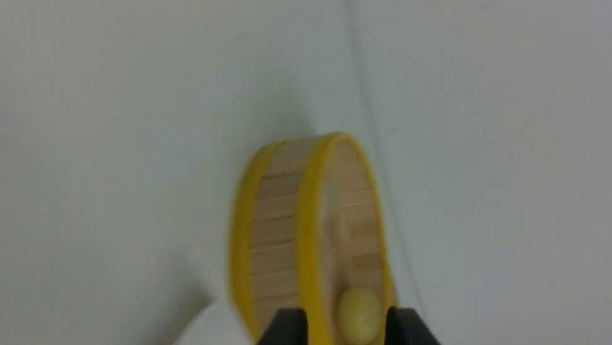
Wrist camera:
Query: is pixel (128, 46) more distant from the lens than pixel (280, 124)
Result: no
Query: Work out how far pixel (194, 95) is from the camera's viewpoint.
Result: 18.3 inches
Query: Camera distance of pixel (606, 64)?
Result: 28.1 inches
